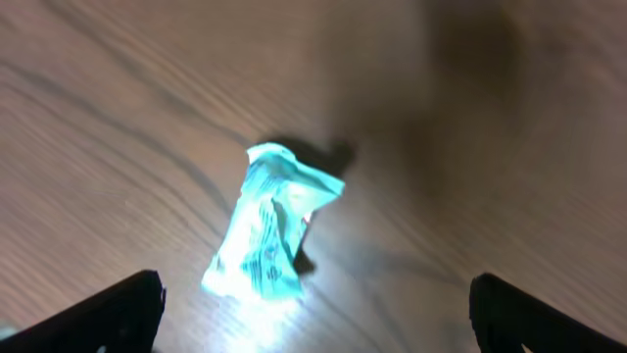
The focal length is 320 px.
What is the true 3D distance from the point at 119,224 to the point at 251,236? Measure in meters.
Somewhere around 0.140m.
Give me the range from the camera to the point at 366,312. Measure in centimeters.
About 25.2cm from the camera.
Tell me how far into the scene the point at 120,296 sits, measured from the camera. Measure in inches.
Maybe 3.0in.
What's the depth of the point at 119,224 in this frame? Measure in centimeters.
27.3cm from the camera.
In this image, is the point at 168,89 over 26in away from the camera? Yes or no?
no
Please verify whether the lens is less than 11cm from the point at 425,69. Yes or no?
no
